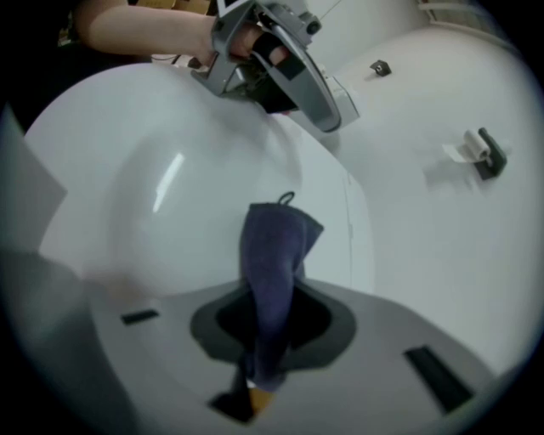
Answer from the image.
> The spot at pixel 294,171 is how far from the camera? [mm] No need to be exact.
172
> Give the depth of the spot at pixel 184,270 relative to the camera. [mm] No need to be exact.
75
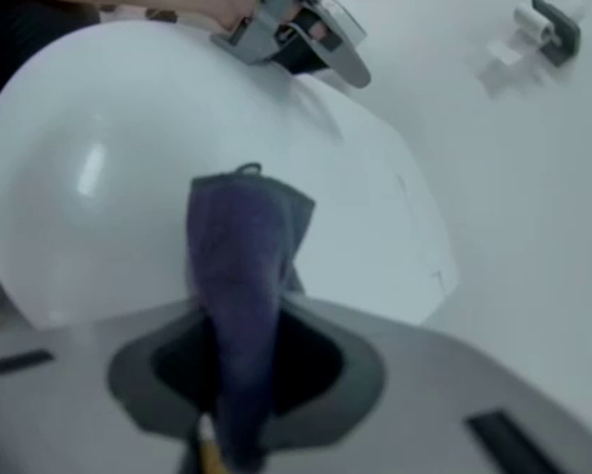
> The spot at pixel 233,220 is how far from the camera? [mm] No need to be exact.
90
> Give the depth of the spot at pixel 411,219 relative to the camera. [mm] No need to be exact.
352
